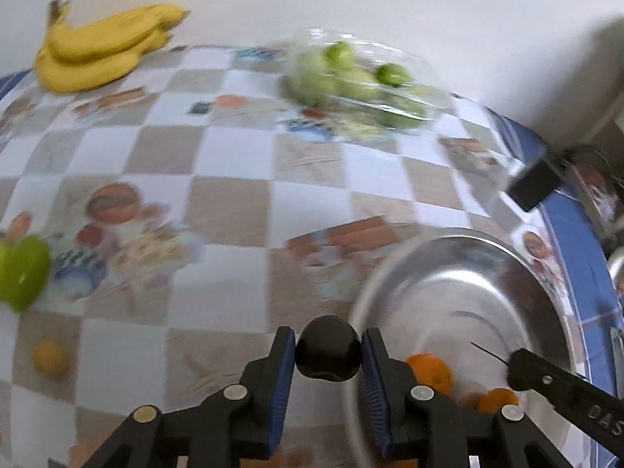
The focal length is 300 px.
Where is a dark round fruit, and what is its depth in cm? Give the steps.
Pixel: (328, 345)
Edges: (324, 379), (334, 315)
Apparent size = sqrt((334 - 324)**2 + (379 - 315)**2) = 65 px
Actual size ~ 2.8 cm
Distance = focal length * actual size / apparent size = 300 * 2.8 / 65 = 12.9 cm
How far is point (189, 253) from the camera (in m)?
0.20
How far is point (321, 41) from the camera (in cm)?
31.4
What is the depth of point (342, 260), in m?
0.23
